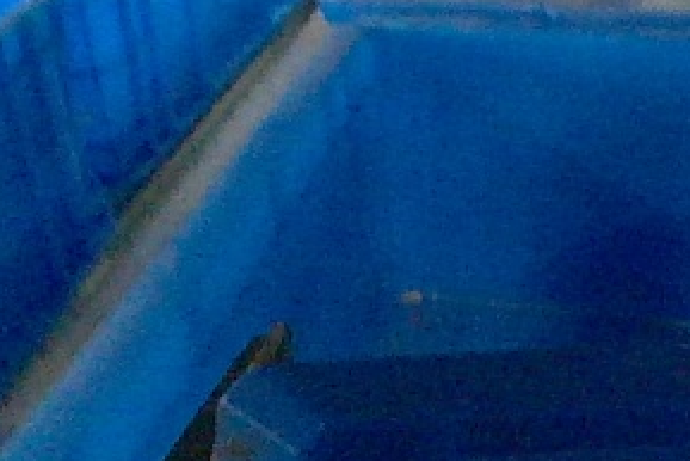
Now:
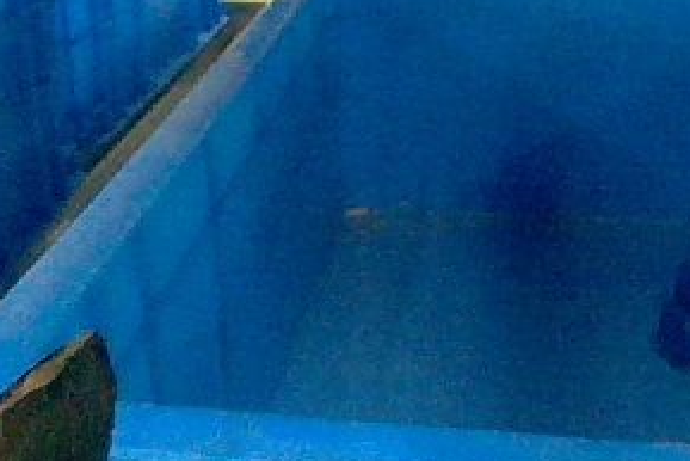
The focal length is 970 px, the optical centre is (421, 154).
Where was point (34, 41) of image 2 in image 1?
[36, 106]
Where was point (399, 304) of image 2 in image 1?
hidden
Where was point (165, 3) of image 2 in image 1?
out of view
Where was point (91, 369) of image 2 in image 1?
on the gripper
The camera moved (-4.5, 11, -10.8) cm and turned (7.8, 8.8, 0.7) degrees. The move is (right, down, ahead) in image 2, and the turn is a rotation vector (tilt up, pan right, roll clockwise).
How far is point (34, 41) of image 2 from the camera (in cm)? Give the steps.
Same point in image 1: (36, 106)
Lens distortion: small
Without the rotation = (36, 106) rotated by (-7.8, -8.8, -0.7) degrees = (-151, 246)
Parallax in y = 246 − 41 = 205 px
Pixels from centre = 246 − 154 = 92 px
Depth = (focal length × move down − pixels from centre × move ahead) / parallax = (970 × 11 − 92 × (-10.8)) / 205 = (10670 − (-993.6)) / 205 = 11663.6 / 205 = 56.9 cm
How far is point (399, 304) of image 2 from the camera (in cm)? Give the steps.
Same point in image 1: hidden, so can't triangulate
Depth by eye ≈ 51.0 cm
